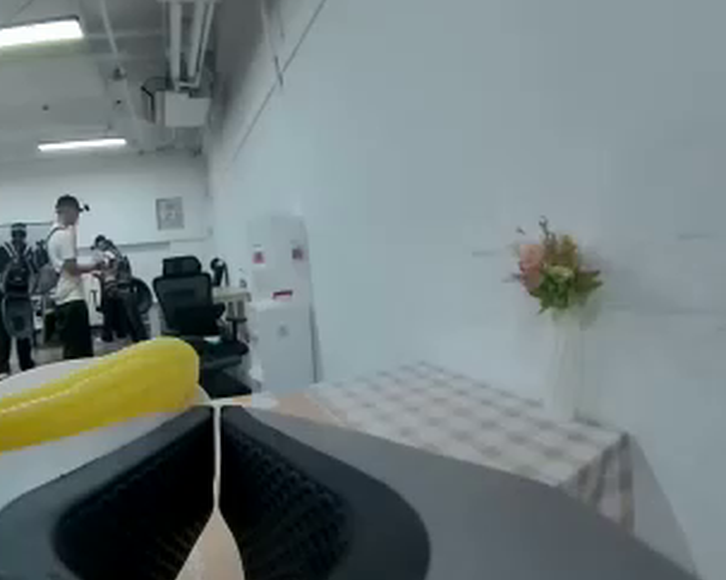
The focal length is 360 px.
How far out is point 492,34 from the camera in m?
0.719

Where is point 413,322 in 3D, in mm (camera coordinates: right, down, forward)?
(156, 100, 1192)

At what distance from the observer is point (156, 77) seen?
9.259 ft

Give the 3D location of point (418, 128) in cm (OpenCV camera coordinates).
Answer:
(17.7, -45.1, 101.6)

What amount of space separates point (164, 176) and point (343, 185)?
3712 mm

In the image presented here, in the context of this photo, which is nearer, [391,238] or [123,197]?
[391,238]

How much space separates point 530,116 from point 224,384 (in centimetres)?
163.2

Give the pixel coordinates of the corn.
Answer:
(53, 401)

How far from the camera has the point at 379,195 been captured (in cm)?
124.8

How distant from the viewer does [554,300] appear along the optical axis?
66.3 cm

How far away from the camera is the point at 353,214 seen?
56.10 inches

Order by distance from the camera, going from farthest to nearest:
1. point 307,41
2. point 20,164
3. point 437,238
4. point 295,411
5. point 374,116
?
point 20,164 → point 307,41 → point 374,116 → point 437,238 → point 295,411

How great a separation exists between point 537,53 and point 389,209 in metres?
0.657

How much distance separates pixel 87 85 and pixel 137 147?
3.684 ft

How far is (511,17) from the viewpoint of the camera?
66.7 centimetres

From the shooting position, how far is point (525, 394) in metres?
0.838

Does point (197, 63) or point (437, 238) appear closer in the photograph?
point (437, 238)

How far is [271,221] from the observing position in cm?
183.3
